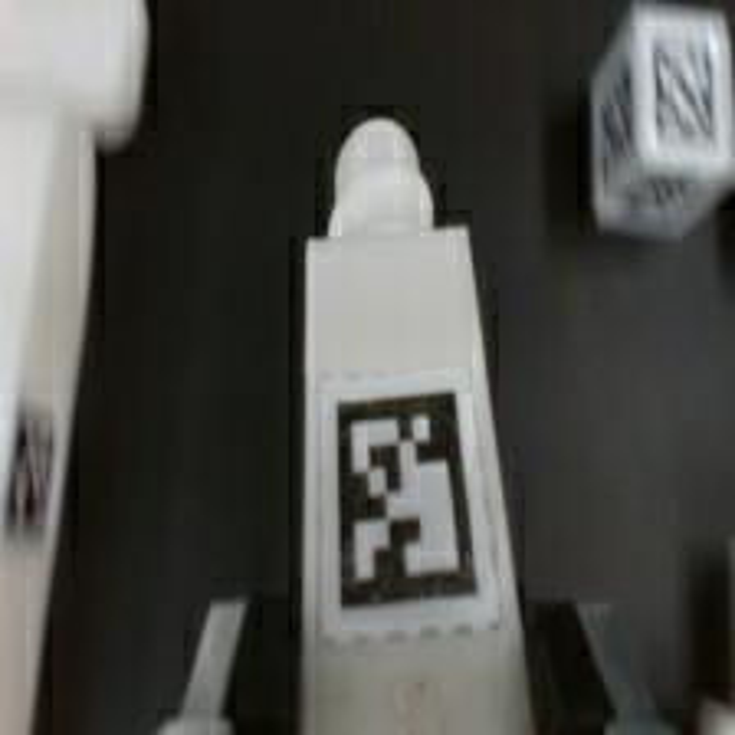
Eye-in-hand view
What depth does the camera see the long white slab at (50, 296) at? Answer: 15.6 cm
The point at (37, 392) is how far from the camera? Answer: 15.3 cm
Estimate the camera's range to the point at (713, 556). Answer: 18.0 cm
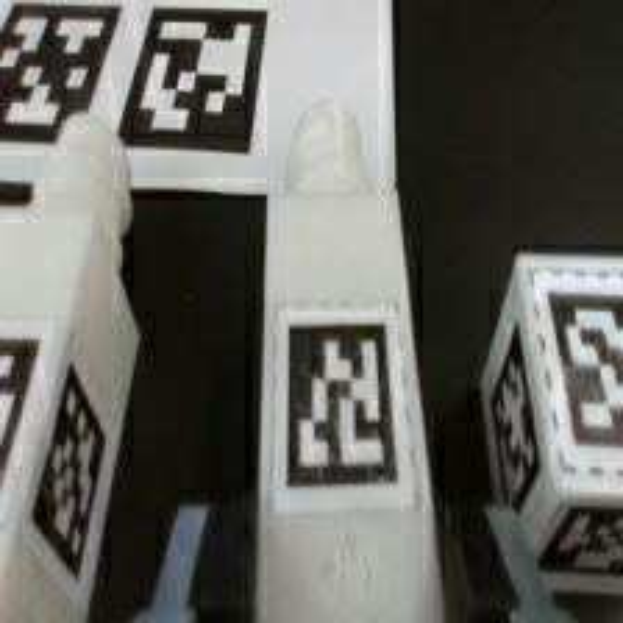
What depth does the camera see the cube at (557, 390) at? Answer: 8.4 cm
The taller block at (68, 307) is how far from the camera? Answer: 9.2 cm
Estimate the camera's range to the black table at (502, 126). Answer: 15.2 cm
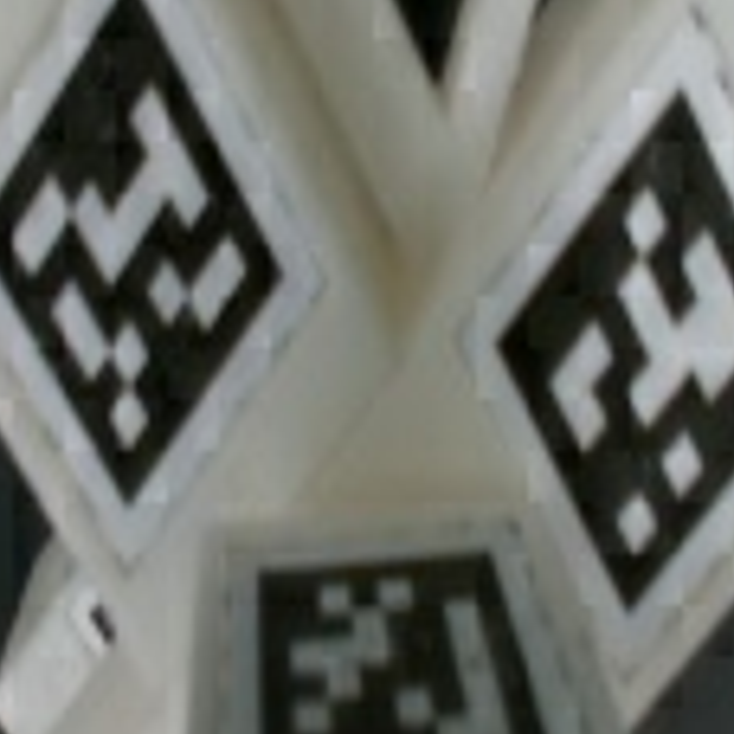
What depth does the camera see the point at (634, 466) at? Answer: 9.5 cm
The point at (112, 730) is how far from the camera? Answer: 10.8 cm
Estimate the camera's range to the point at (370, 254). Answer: 9.5 cm
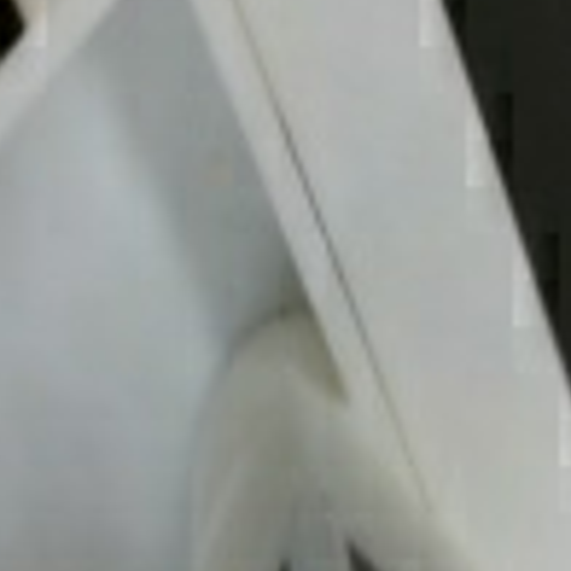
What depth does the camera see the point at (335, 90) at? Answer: 11.4 cm
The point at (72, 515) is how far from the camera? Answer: 14.4 cm
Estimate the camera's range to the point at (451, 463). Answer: 12.2 cm
